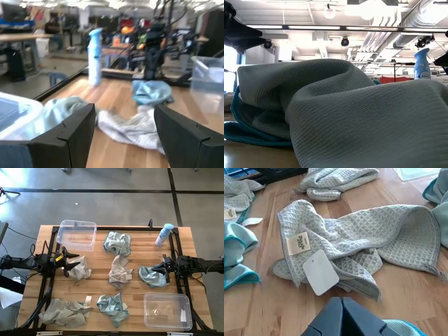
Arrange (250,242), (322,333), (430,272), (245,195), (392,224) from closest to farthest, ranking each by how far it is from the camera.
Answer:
(322,333) < (430,272) < (392,224) < (250,242) < (245,195)

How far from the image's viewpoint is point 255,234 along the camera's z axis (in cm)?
46.3

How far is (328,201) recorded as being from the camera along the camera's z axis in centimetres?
50.9

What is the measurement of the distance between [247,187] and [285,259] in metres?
0.39

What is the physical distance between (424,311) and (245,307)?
228 millimetres

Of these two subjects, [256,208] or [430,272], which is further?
[256,208]

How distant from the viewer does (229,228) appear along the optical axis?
15.78 inches

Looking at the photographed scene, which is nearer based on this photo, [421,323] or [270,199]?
[421,323]

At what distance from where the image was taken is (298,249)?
294mm

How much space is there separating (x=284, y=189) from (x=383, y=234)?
40.5cm

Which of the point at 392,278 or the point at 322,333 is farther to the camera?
the point at 392,278

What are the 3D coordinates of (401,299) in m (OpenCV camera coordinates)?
(0.074, 0.054, 0.259)

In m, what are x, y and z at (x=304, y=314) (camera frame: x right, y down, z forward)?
(-0.039, 0.076, 0.269)

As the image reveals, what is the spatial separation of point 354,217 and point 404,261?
0.10 meters

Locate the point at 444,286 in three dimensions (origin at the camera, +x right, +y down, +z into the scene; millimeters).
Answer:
(123, 40, 261)

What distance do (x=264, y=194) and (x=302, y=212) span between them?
364 millimetres

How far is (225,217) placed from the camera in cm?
49.1

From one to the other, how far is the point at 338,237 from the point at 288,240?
6.9 cm

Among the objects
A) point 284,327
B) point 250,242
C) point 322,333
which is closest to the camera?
point 322,333

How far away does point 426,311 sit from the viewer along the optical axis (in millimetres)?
239

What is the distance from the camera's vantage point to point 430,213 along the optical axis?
30.9cm

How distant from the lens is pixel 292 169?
70.2cm

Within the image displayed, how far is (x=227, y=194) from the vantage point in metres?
0.56
